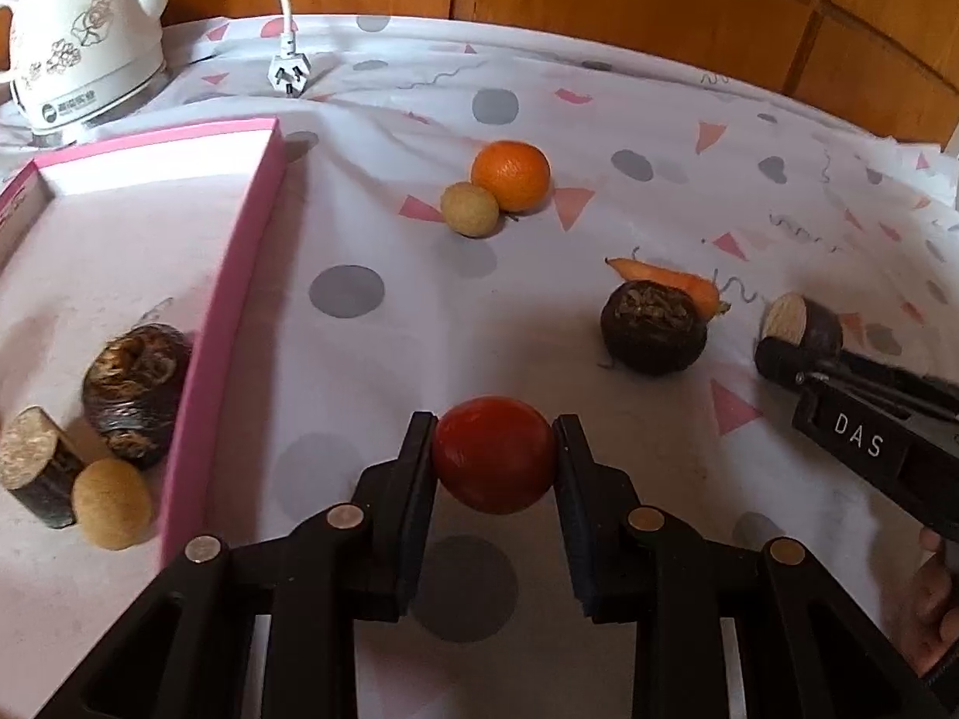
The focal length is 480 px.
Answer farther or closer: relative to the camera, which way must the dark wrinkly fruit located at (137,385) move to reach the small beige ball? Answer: farther
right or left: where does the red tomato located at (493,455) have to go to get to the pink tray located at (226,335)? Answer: left
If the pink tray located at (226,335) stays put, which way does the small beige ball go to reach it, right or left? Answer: left
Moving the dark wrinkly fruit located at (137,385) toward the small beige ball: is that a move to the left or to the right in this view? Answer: right
